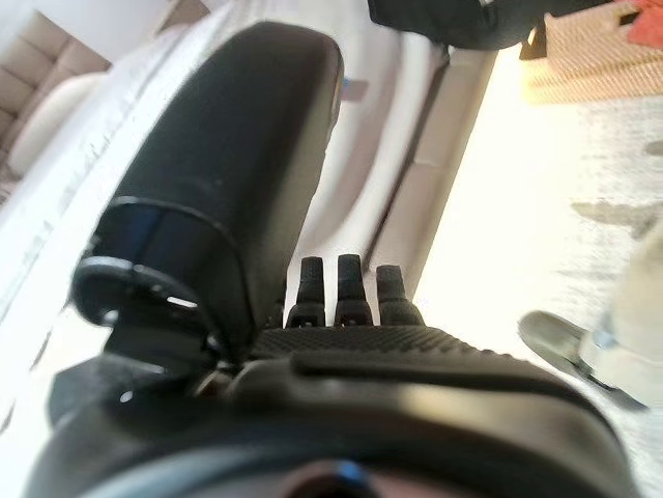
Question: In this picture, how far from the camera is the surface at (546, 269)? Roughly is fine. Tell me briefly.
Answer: The surface at (546, 269) is at a depth of 62 cm.

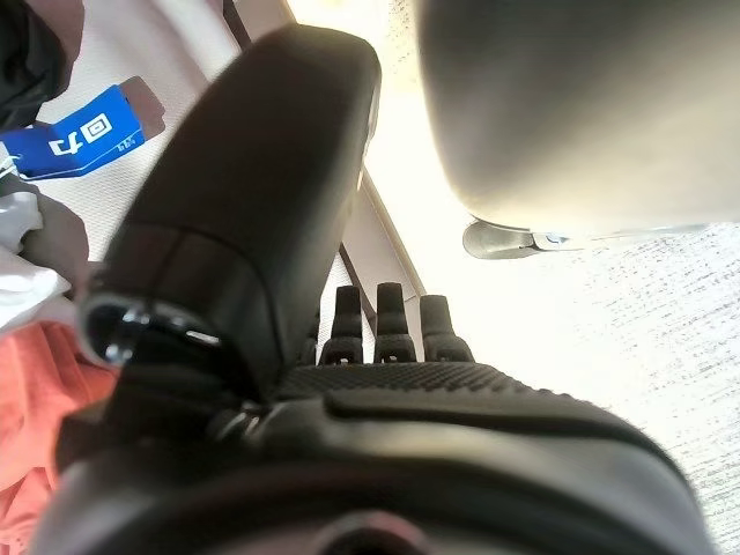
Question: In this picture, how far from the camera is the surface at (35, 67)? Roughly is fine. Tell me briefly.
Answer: The surface at (35, 67) is at a depth of 27 cm.

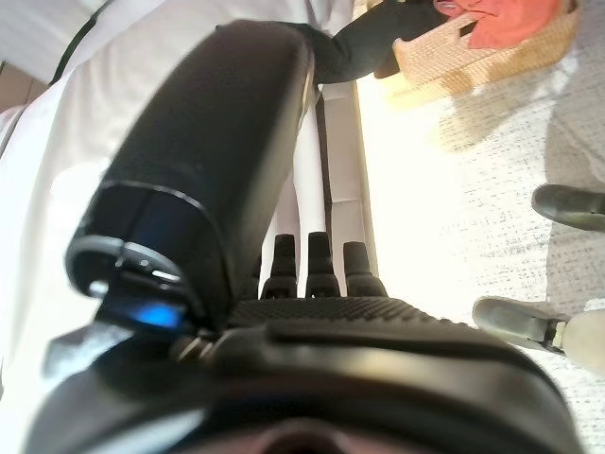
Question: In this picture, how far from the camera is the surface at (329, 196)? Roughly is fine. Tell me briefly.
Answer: The surface at (329, 196) is at a depth of 51 cm.

